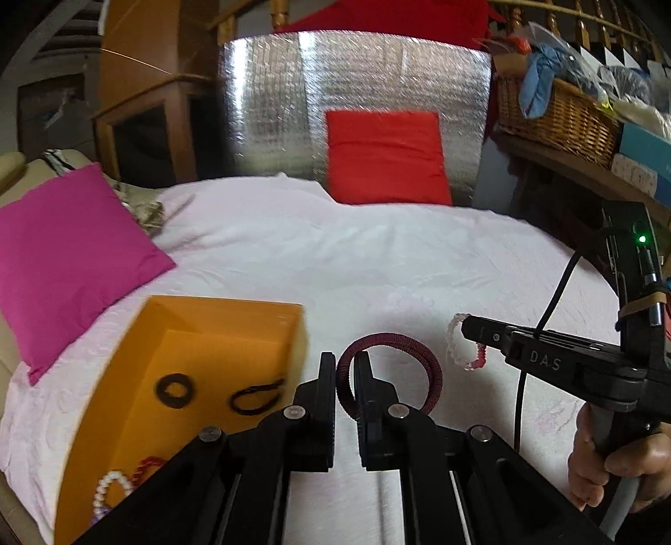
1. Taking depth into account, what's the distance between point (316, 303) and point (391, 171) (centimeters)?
roughly 59.6cm
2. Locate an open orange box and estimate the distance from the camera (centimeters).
(121, 376), 20.9cm
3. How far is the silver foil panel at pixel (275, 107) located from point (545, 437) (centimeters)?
Close to 112.3cm.
